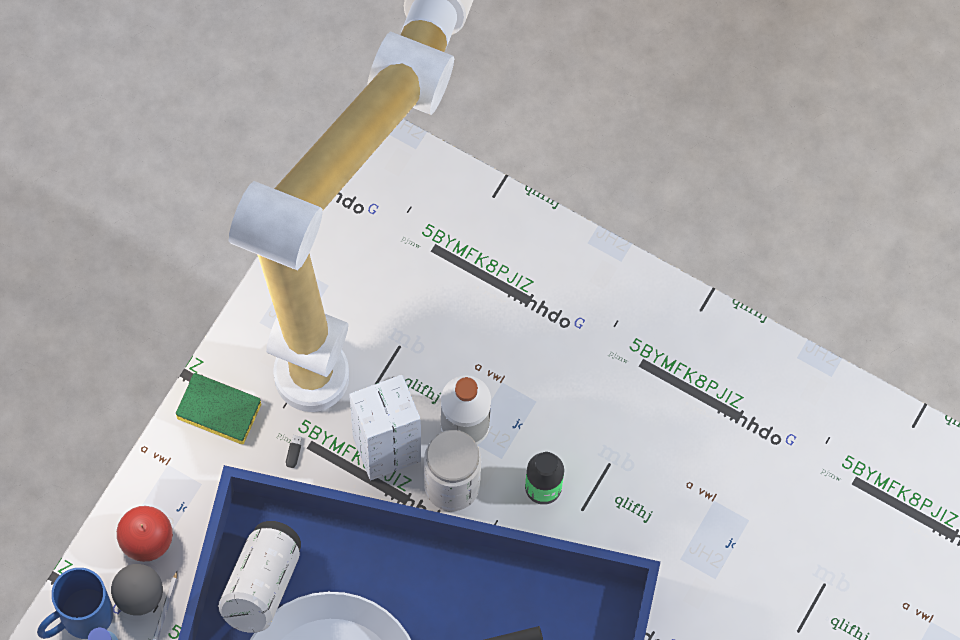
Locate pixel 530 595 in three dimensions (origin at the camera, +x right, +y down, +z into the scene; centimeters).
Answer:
(6.8, 37.2, 417.5)

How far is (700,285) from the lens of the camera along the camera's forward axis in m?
4.328

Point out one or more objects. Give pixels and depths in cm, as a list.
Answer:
- plug [293, 451]: 423.0 cm
- ball [136, 589]: 410.2 cm

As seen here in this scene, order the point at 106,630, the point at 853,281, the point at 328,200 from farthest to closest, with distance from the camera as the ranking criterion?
the point at 853,281
the point at 106,630
the point at 328,200

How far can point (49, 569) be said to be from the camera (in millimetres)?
5137

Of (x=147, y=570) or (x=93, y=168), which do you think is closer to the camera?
(x=147, y=570)

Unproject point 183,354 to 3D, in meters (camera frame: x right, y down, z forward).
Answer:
(-0.505, 0.059, 5.264)

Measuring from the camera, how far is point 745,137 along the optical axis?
5.411 m

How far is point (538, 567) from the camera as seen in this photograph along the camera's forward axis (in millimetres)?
4188

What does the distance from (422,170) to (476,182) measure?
79 millimetres

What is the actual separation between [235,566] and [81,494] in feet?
3.716

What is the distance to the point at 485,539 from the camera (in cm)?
416.1

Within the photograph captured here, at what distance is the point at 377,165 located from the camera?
14.370ft

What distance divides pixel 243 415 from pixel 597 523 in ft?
1.660

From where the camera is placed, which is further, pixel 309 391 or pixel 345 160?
pixel 309 391

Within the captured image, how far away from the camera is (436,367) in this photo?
14.050ft

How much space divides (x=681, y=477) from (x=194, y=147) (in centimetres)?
148.2

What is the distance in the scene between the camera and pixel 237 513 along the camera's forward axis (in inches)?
165.59
